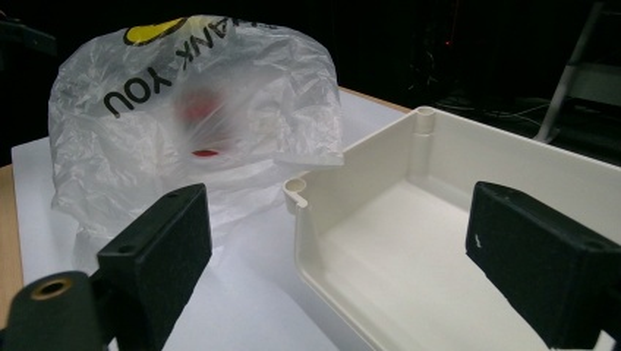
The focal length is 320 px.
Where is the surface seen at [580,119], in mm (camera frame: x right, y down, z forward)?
(1440, -299, 1680)

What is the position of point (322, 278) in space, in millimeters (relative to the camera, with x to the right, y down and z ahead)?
(11, 88, 269)

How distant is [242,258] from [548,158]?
11.20 inches

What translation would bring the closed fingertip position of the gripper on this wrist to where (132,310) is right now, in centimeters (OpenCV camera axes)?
(-4.4, 2.0, -5.0)

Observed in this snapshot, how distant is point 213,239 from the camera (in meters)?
0.319

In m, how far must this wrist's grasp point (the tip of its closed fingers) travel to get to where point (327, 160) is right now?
0.125

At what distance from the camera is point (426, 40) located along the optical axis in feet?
5.796

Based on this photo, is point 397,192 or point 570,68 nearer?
point 397,192

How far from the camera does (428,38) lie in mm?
1773

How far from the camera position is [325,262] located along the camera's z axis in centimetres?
28.4

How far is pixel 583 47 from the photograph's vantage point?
130.0 cm

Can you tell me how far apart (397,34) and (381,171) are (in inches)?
59.89

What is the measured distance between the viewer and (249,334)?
0.238 meters

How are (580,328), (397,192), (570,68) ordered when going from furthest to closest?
(570,68) → (397,192) → (580,328)

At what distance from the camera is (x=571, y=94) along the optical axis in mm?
1433

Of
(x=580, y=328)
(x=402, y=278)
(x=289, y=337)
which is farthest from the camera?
(x=402, y=278)

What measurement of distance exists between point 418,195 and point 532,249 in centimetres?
28.7

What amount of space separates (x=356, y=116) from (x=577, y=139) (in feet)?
5.290

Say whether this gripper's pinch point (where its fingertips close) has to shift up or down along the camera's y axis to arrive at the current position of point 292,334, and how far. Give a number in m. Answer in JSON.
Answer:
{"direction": "down", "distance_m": 0.112}

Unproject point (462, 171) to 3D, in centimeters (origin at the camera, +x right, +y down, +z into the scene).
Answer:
(16.1, -0.4, 33.6)

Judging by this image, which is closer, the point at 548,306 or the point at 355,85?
the point at 548,306

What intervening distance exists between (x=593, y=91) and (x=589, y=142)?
0.272 m

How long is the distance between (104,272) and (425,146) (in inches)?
13.31

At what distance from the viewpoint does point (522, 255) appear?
0.250ft

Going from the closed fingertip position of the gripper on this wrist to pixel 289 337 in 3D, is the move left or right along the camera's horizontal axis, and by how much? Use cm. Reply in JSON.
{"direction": "left", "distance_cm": 2.4}

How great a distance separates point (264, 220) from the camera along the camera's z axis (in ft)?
1.100

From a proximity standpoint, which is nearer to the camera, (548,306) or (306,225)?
(548,306)
